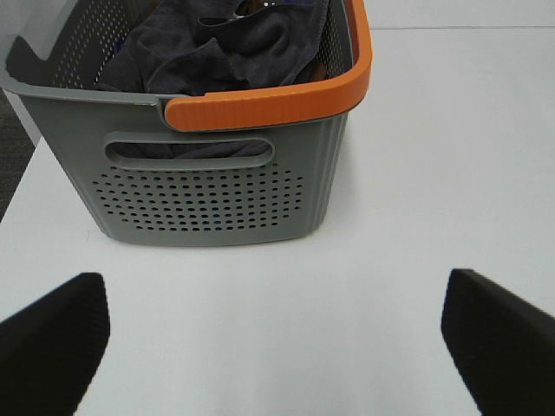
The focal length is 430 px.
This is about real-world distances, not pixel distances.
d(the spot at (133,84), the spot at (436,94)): 15.5 inches.
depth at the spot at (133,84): 18.5 inches.
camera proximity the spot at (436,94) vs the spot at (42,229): The spot at (42,229).
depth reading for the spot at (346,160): 19.8 inches.
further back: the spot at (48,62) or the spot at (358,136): The spot at (358,136).
